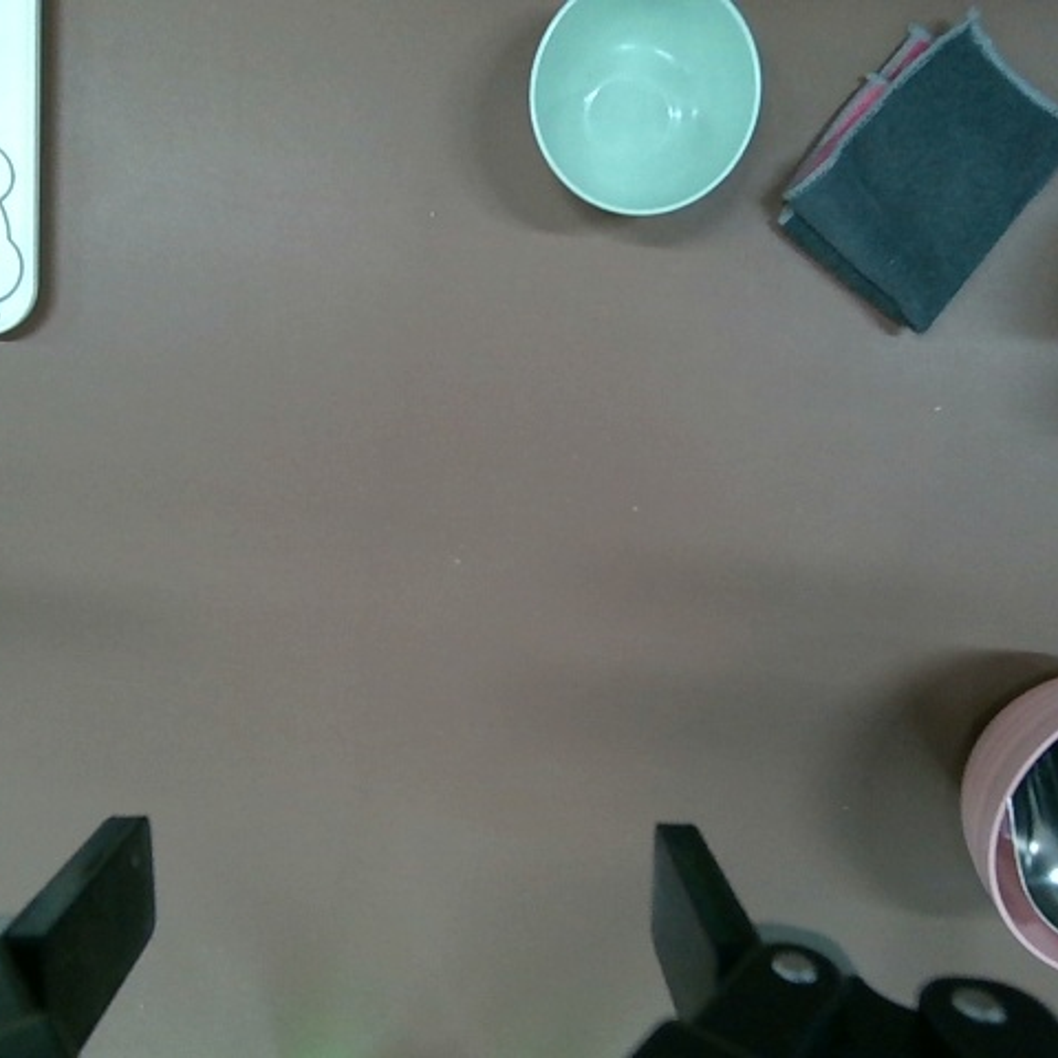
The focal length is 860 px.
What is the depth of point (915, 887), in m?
0.601
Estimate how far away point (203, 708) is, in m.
0.576
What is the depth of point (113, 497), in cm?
54.5
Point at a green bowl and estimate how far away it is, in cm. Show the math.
Location: (644, 102)
Endpoints: (530, 108), (759, 108)
Apparent size = 759 - 530 = 229 px
Real size: about 12.0 cm
Distance = focal length * real size / apparent size = 860 * 12.0 / 229 = 45.1 cm
